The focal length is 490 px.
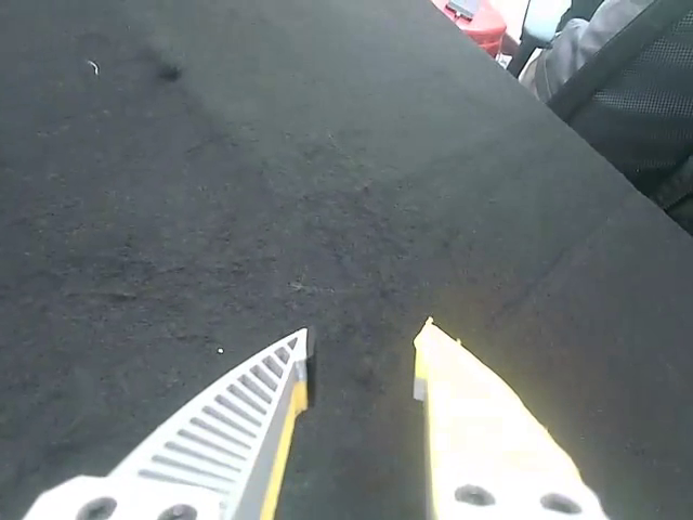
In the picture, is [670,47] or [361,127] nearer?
[361,127]

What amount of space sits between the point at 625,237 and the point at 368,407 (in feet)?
0.828

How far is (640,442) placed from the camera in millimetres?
269

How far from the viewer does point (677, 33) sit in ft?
1.673

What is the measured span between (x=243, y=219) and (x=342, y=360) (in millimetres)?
89

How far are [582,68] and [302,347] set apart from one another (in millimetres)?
613

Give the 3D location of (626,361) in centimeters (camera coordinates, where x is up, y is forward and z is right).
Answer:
(-6.4, 29.7, 17.5)

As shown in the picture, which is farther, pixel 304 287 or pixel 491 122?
pixel 491 122

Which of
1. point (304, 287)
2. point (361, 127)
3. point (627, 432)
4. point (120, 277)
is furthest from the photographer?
point (361, 127)

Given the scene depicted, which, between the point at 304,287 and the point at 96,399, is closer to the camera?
the point at 96,399

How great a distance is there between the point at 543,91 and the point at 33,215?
643 mm

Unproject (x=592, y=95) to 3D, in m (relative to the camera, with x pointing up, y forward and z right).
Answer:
(0.191, 0.597, 0.311)

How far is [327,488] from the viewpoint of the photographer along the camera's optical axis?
202mm

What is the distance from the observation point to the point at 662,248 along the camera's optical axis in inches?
14.60

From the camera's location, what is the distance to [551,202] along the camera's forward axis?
354 millimetres

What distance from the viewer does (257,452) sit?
0.086 m

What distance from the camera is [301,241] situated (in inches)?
10.35

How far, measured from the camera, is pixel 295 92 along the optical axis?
12.77 inches

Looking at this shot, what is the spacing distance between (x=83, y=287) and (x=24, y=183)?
6.1cm

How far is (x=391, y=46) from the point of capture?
39.2 centimetres

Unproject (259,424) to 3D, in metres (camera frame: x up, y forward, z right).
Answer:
(-0.032, 0.094, -0.014)

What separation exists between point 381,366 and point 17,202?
0.602 ft

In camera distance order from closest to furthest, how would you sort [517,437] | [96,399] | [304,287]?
[517,437], [96,399], [304,287]
